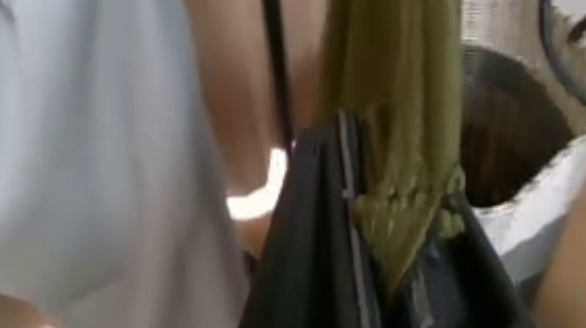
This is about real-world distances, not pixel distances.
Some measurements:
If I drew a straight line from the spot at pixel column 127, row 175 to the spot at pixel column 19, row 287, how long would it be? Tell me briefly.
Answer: Roughly 102 millimetres.
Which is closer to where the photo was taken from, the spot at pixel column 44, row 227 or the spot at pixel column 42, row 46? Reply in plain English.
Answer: The spot at pixel column 42, row 46, by the look of it.
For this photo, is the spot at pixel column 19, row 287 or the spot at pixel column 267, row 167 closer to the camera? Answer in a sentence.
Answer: That's the spot at pixel column 19, row 287.
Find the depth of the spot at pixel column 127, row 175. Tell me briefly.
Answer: Approximately 381 millimetres.
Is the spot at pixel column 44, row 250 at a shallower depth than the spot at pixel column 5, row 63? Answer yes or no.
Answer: No.
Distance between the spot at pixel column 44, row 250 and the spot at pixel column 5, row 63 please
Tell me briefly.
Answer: Close to 122 millimetres.
